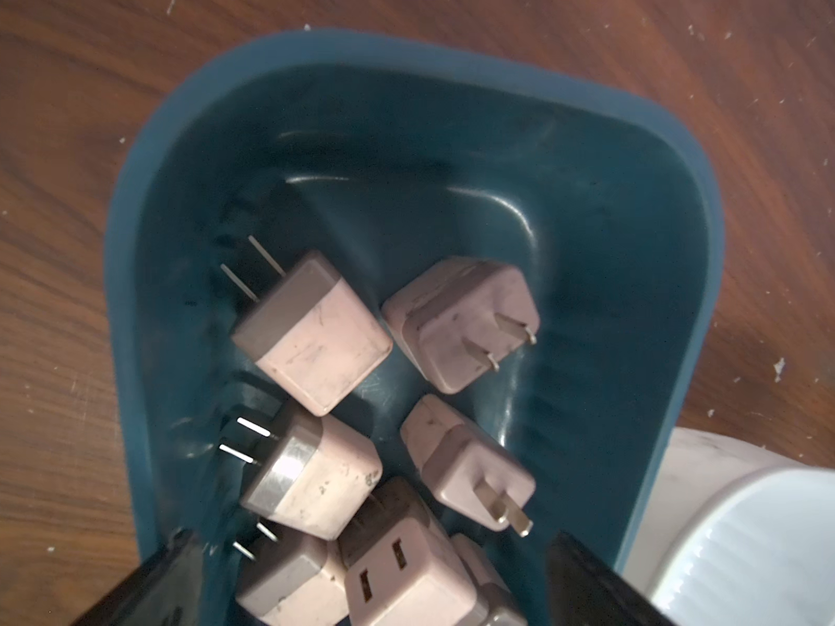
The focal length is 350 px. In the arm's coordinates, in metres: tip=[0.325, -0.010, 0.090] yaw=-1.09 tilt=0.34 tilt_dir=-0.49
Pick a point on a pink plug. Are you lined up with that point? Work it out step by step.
Pink plug: pixel (474, 477)
Spot straight below the gripper: (336, 432)
Offset right in the image: about 0.045 m
Offset up in the image: about -0.011 m
Image right, in the arm's axes = (cos(yaw), sin(yaw)) = (cos(-1.09), sin(-1.09)) = (0.462, -0.887)
Image up, in the arm's axes = (-sin(yaw), cos(yaw)) = (0.887, 0.462)
Move = offset right * image right + offset up * image up = 0.045 * (0.462, -0.887) + (-0.011) * (0.887, 0.462) = (0.011, -0.045) m
New position = tip + move = (0.325, -0.010) + (0.011, -0.045) = (0.336, -0.055) m
Length of the move = sqrt(0.011^2 + (-0.045)^2) = 0.046 m
Lined up (within 0.02 m)? 0.046 >= 0.02, so no
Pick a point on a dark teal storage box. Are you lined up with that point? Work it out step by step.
Dark teal storage box: pixel (387, 153)
Spot straight below the gripper: (336, 432)
Offset right in the image: about 0.022 m
Offset up in the image: about 0.094 m
Image right, in the arm's axes = (cos(yaw), sin(yaw)) = (cos(-1.09), sin(-1.09)) = (0.462, -0.887)
Image up, in the arm's axes = (-sin(yaw), cos(yaw)) = (0.887, 0.462)
Move = offset right * image right + offset up * image up = 0.022 * (0.462, -0.887) + 0.094 * (0.887, 0.462) = (0.094, 0.024) m
New position = tip + move = (0.325, -0.010) + (0.094, 0.024) = (0.419, 0.014) m
Length of the move = sqrt(0.094^2 + 0.024^2) = 0.097 m
Lined up (within 0.02 m)? 0.097 >= 0.02, so no
